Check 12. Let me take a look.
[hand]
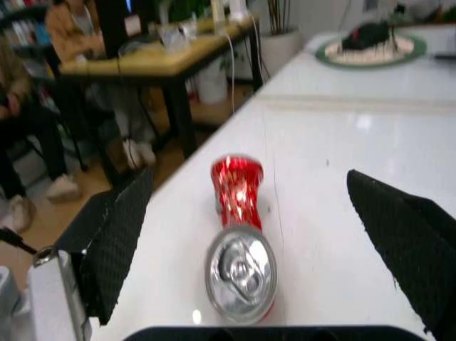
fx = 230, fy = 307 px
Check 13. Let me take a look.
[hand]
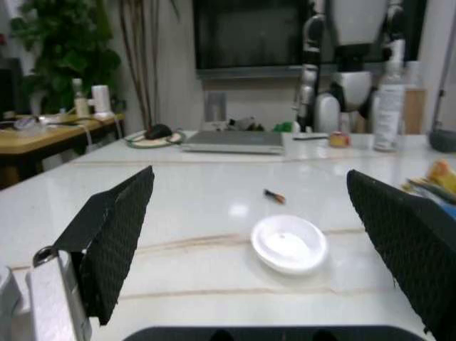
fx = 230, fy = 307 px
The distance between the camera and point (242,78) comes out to 2415 mm.
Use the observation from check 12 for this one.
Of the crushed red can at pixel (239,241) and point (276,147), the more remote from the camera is point (276,147).
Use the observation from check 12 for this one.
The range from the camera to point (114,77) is 1088 mm.
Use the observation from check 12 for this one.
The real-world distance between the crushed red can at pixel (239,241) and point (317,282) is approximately 72 mm.
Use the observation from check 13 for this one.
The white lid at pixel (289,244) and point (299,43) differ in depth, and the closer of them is the white lid at pixel (289,244).
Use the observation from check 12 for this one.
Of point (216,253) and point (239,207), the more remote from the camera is point (239,207).
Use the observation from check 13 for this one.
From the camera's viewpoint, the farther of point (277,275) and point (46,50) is point (46,50).
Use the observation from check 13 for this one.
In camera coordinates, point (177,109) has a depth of 2666 mm.
